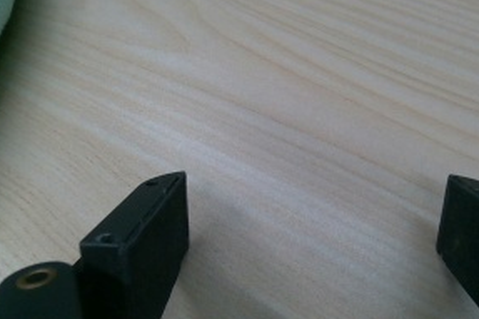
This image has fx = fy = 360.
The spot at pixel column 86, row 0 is 0.000 meters above the table.
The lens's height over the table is 0.104 meters.
